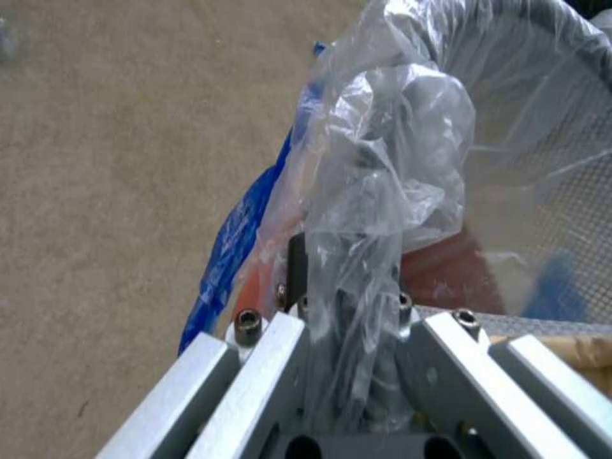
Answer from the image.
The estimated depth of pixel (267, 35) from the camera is 1.04 meters.
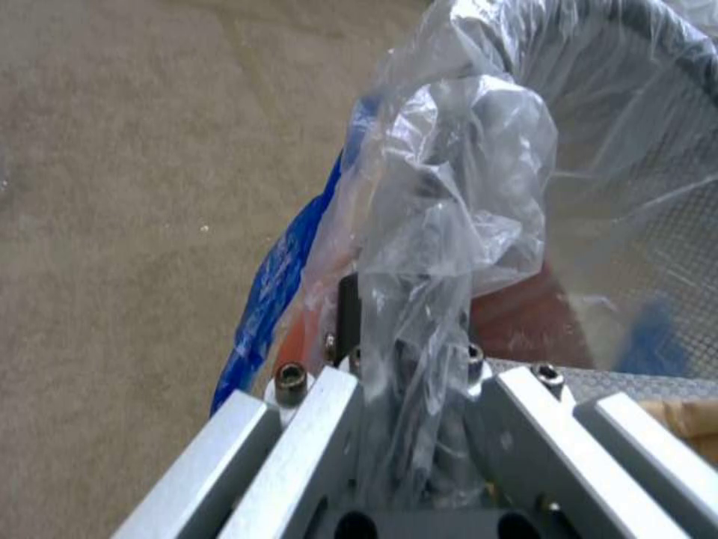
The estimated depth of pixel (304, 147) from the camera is 0.80 meters.
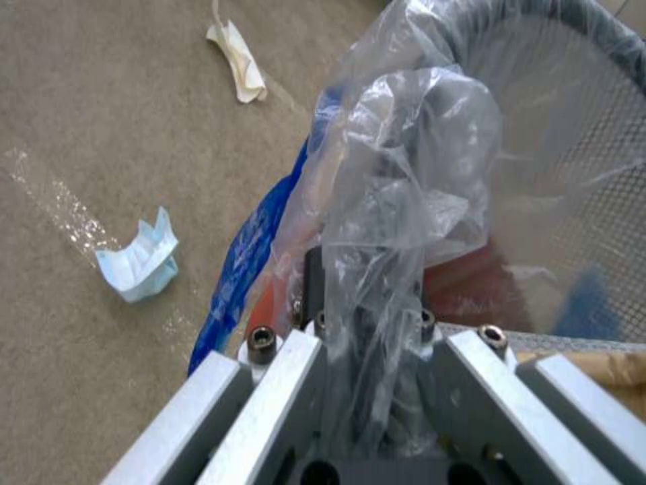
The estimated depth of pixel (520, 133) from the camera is 0.16 meters.
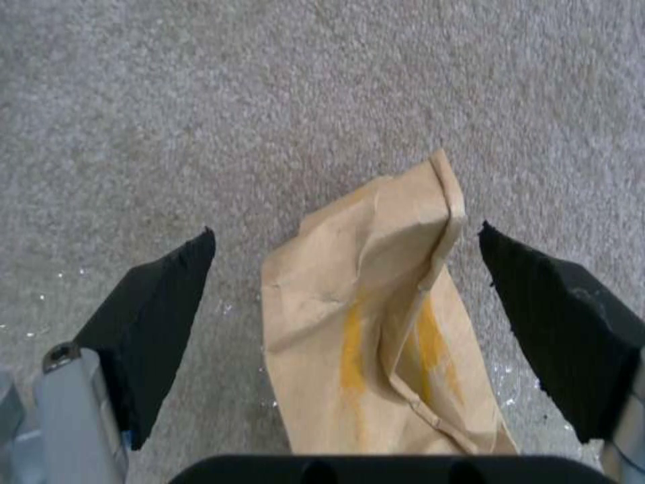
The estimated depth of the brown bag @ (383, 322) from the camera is 0.15 meters.
